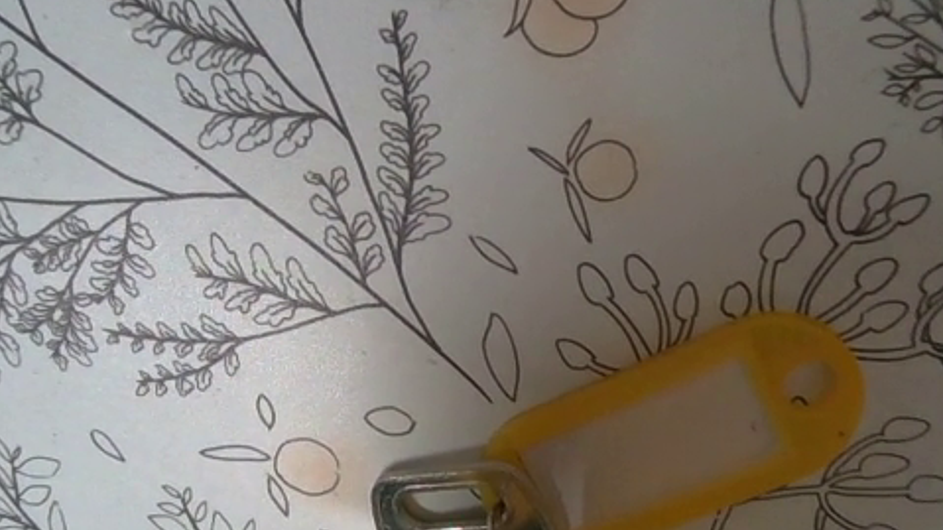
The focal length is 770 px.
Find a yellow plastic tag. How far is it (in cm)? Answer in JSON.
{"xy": [739, 412], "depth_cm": 9.3}
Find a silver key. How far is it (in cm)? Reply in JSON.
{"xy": [432, 521], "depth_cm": 10.3}
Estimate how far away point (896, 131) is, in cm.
8.1
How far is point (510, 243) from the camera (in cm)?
8.9
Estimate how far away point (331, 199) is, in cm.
8.9
